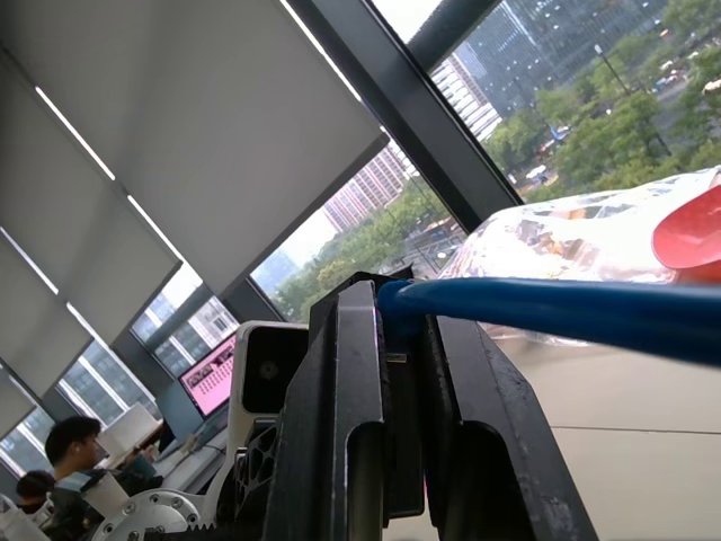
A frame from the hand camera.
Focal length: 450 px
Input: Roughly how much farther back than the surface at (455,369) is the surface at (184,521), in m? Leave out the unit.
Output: 0.164
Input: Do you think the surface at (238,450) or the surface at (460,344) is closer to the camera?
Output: surface at (460,344)
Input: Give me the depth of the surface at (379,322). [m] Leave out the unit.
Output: 0.076
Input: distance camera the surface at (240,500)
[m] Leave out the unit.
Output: 0.184
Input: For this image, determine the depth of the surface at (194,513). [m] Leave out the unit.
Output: 0.233
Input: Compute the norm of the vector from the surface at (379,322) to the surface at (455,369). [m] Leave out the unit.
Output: 0.016
